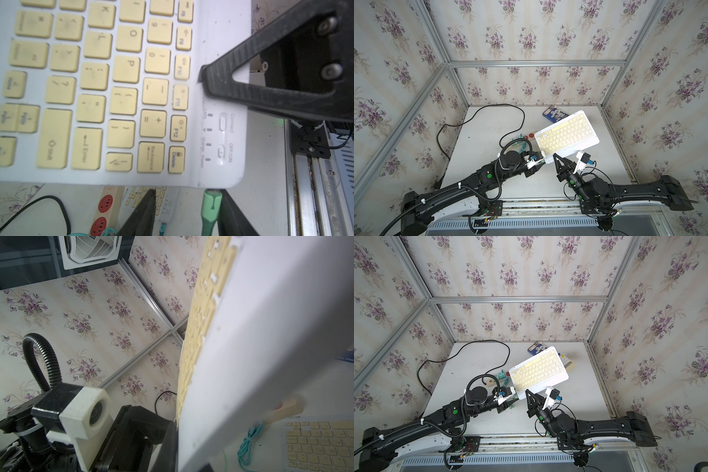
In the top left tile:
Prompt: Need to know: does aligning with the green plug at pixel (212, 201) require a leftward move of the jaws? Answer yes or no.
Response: no

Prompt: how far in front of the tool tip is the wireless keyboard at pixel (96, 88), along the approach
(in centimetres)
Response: 1.0 cm

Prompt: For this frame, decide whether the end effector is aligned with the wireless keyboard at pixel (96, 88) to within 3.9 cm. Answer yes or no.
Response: no

